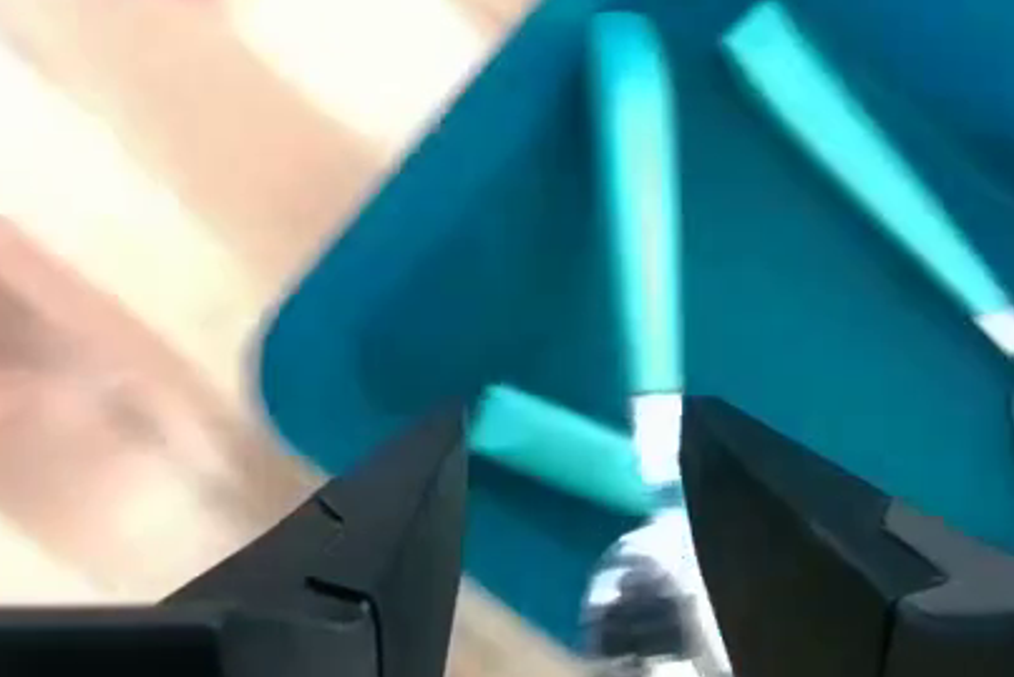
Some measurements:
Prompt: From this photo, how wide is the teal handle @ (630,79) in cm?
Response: 1.8

